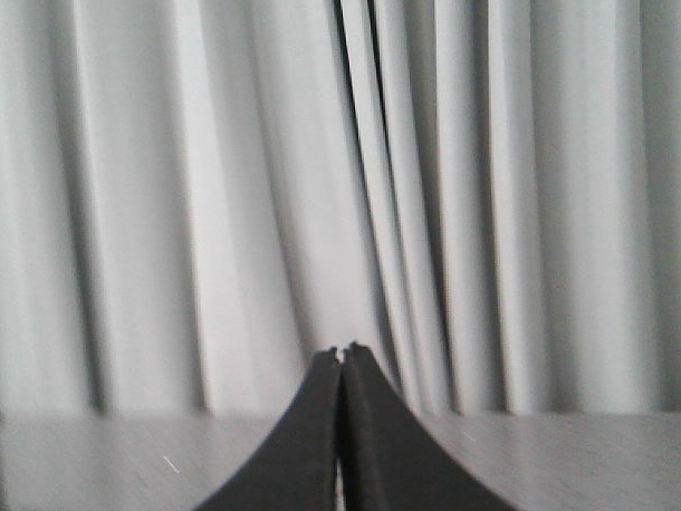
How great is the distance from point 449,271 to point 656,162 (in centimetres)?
26.3

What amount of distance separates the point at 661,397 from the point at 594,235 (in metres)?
0.200

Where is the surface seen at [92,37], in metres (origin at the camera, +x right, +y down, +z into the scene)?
(-0.299, -0.263, 0.660)

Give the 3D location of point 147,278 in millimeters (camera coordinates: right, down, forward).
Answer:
(-241, 28, 690)

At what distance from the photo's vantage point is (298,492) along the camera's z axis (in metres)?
0.067

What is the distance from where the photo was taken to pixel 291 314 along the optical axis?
67.9 cm

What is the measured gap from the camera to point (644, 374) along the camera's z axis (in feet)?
2.055

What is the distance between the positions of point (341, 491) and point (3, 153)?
74.2 cm

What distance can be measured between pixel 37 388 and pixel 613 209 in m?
0.739

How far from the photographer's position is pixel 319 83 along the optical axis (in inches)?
25.53

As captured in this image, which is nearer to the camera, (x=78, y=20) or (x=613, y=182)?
(x=613, y=182)

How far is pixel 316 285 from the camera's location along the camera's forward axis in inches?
26.85

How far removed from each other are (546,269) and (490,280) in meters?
0.066

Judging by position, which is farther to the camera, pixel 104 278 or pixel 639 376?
pixel 104 278

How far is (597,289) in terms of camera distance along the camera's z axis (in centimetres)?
62.6

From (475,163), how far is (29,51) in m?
0.555

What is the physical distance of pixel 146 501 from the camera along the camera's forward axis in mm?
447

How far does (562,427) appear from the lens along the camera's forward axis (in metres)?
0.552

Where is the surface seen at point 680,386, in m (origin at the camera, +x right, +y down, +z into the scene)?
(0.385, 0.148, 0.626)

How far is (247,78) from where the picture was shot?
2.191ft

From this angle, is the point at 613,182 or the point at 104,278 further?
the point at 104,278
